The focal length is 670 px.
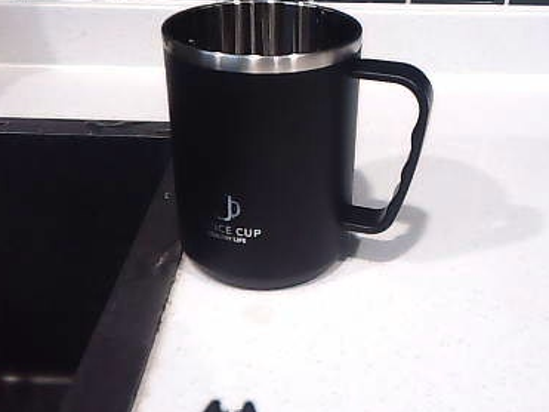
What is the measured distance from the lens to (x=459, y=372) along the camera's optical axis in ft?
0.855

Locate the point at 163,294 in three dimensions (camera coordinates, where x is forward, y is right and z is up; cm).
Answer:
(29.8, -4.8, -3.8)

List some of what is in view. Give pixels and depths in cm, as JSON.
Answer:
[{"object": "matte black mug", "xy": [261, 147], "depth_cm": 26.2}]

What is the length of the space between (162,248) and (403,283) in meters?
0.115

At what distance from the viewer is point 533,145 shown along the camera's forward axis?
1.404 ft

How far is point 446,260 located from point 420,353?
0.217ft

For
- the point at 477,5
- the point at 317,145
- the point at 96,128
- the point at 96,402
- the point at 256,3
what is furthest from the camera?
the point at 477,5

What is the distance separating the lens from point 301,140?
0.263 m

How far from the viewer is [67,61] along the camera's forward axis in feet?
1.815

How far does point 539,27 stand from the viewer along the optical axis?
0.512m

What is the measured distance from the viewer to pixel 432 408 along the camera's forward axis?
0.246 metres

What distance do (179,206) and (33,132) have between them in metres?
0.177

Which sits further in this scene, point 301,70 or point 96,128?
point 96,128

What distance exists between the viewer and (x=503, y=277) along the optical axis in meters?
0.310

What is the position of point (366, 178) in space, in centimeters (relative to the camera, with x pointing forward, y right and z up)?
(39.4, 5.4, 1.6)

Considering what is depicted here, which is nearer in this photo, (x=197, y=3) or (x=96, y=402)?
(x=96, y=402)

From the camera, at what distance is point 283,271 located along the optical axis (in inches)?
11.60

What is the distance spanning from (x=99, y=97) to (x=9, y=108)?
0.062 m
